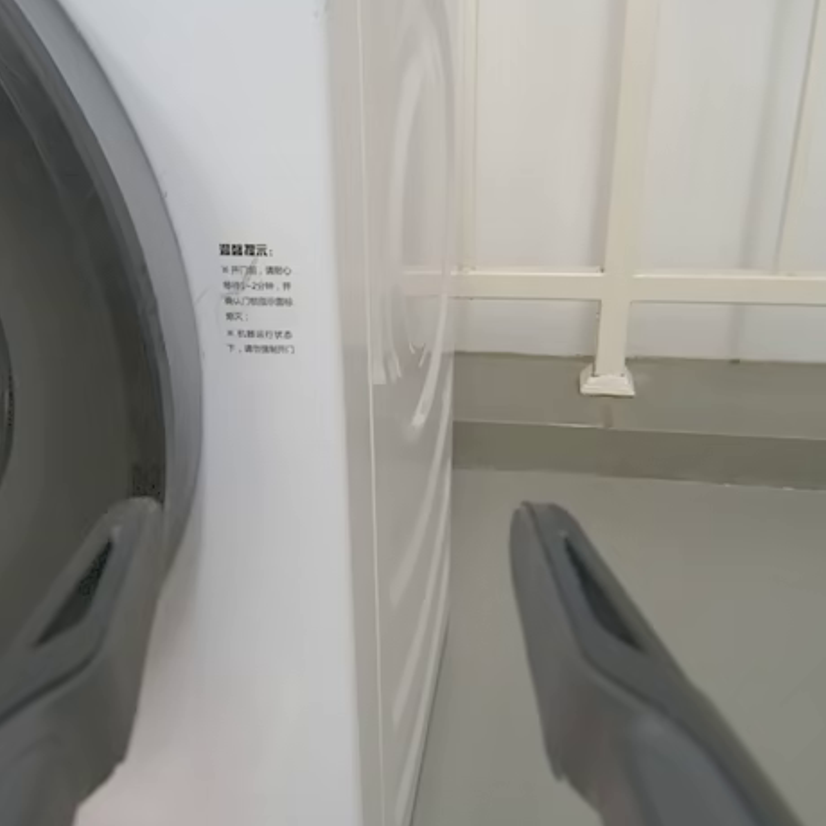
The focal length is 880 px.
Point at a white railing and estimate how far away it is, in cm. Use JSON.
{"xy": [616, 288], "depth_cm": 110.6}
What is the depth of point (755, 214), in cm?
113.3
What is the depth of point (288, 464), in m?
0.378
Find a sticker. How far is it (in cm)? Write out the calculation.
Pixel: (257, 273)
Edge pixels: (256, 244), (259, 357)
Span in the image = sqrt((259 - 256)^2 + (357 - 244)^2) = 113 px
Physical span ≈ 4.6 cm
Distance from the camera = focal length * physical span / span in the image = 880 * 4.6 / 113 = 35.8 cm
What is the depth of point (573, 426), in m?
1.120
